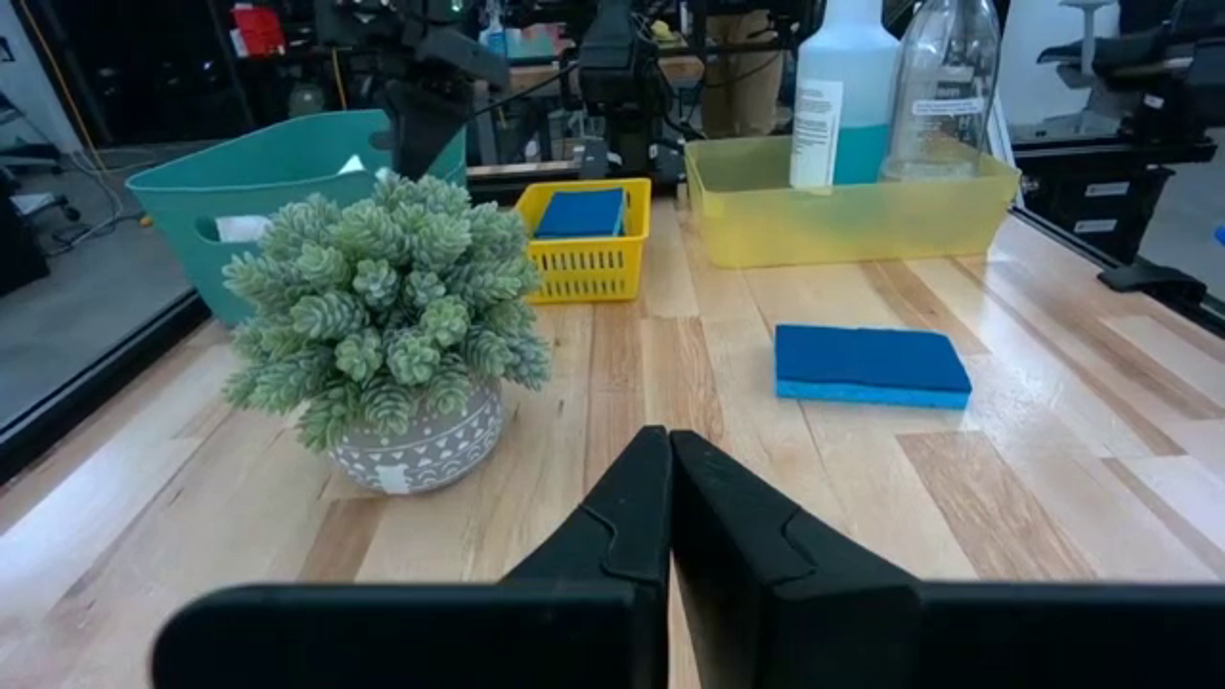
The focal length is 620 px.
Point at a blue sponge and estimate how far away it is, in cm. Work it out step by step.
Pixel: (877, 366)
Opposite edges: (776, 361), (965, 371)
Size in the image = √((965 − 776)² + (371 − 361)²) = 189 px
Actual size ≈ 10.5 cm
Depth = focal length × actual size ÷ size in the image = 620 × 10.5 ÷ 189 = 34.4 cm
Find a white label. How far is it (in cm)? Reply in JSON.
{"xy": [818, 98], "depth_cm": 54.2}
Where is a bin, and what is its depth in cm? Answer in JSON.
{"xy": [177, 192], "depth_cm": 40.3}
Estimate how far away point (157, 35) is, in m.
4.31
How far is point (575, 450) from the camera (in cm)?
33.4
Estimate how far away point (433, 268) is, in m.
0.27
